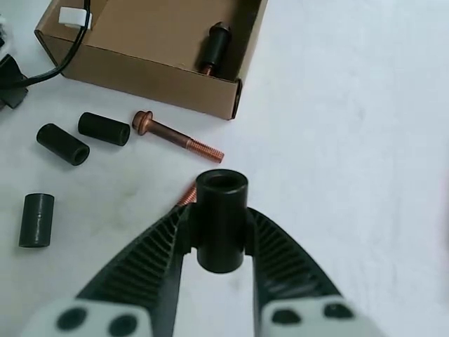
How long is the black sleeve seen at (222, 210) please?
0.044 m.
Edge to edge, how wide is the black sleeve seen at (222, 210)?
0.020 m.
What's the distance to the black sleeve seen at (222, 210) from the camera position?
0.121 m.
